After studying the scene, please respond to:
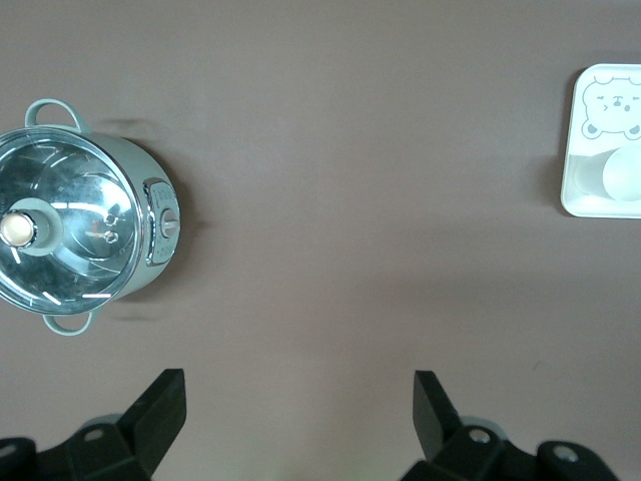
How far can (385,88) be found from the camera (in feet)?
1.906

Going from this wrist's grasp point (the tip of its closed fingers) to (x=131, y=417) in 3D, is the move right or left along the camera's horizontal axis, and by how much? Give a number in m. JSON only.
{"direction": "left", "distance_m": 0.047}

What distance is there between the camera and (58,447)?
107 mm

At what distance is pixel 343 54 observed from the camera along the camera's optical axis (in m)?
0.575

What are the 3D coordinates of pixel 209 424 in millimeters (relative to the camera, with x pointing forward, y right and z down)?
(676, -200, 314)

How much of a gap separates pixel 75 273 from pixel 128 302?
11.6cm

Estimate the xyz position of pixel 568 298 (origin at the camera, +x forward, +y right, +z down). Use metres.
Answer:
(0.621, 0.395, 0.086)

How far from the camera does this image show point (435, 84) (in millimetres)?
577

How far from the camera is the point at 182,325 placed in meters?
0.650

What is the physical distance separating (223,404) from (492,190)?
1.863 feet

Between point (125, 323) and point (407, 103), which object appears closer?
point (407, 103)

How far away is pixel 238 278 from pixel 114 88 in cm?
34.9

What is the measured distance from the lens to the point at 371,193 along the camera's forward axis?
60.6 cm

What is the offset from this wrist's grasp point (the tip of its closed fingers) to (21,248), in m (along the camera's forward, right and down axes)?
(0.277, -0.336, -0.059)

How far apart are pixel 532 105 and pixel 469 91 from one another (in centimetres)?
9.7

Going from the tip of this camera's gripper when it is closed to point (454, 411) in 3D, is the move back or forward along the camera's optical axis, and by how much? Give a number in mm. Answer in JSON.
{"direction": "back", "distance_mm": 47}

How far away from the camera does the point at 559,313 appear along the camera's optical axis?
625 mm

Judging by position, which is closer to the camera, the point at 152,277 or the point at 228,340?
the point at 152,277

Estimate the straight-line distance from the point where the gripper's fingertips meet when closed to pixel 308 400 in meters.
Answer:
0.538

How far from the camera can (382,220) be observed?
0.612 m

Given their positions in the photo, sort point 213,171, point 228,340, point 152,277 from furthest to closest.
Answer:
point 228,340
point 213,171
point 152,277

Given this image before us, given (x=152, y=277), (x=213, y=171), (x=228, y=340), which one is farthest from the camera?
(x=228, y=340)

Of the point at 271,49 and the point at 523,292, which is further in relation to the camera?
the point at 523,292

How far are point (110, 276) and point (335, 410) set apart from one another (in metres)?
0.419

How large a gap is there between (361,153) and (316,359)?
1.125ft

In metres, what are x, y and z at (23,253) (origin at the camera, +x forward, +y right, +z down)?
(0.514, -0.401, 0.011)

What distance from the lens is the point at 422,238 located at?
0.614 meters
